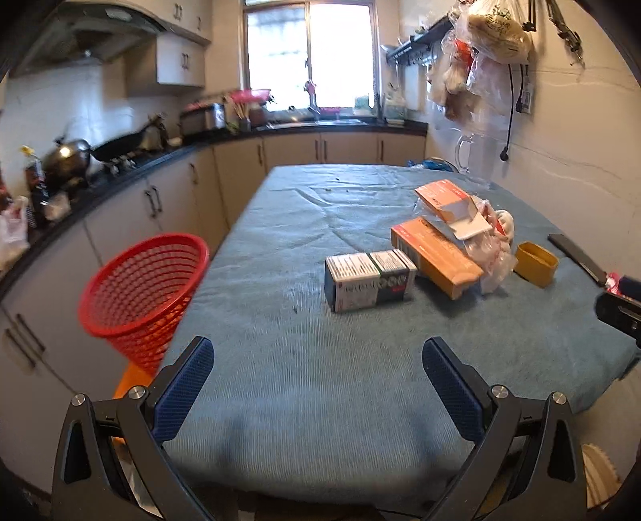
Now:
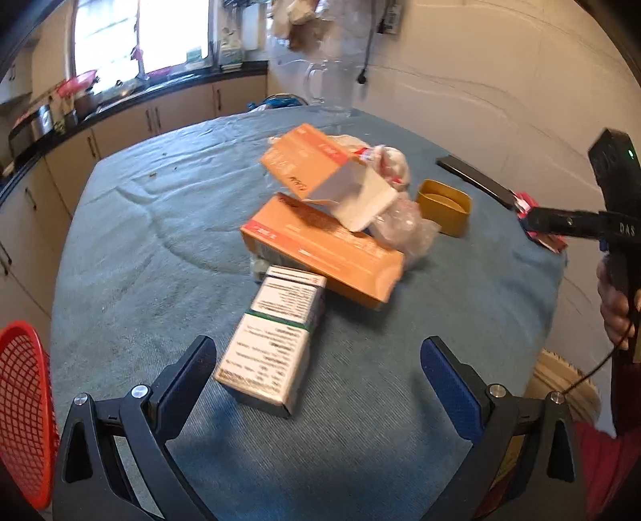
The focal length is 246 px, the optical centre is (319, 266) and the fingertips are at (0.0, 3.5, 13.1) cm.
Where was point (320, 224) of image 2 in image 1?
[438, 239]
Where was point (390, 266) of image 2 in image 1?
[469, 272]
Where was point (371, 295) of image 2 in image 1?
[448, 279]
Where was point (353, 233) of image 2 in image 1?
[457, 249]
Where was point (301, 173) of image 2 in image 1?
[438, 198]
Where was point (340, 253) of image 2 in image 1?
[442, 255]
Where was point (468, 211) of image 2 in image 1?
[552, 267]
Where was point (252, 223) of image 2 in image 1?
[398, 226]
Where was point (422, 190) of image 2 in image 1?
[522, 247]
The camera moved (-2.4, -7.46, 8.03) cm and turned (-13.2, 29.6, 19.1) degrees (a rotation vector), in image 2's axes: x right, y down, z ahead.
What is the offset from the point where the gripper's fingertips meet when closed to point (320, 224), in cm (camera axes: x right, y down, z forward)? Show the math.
Same point in image 1: (438, 239)
Lens distortion: too large to triangulate
Depth ≈ 16.0 cm
Right of the camera = (x − centre x) × depth ÷ focal length = (320 − 319) × 16.0 ÷ 246 = 0.1 cm
Down from the camera = (y − centre y) × depth ÷ focal length = (224 − 266) × 16.0 ÷ 246 = -2.7 cm
From the fingertips = (right, down, depth) − fingertips = (0.1, -2.7, 16.0) − (0.0, 3.5, 13.1) = (0.1, -6.2, 2.9) cm
Would the fingertips close on that exact spot? no
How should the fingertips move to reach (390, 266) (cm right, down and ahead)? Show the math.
Same point in image 1: (469, 272)
Lens distortion: too large to triangulate
Depth ≈ 14.7 cm
Right of the camera ≈ 4.4 cm
Down from the camera ≈ 0.0 cm
From the fingertips = (right, down, depth) − fingertips = (4.4, 0.0, 14.7) − (0.0, 3.5, 13.1) = (4.4, -3.5, 1.6) cm
Would the fingertips close on that exact spot? no
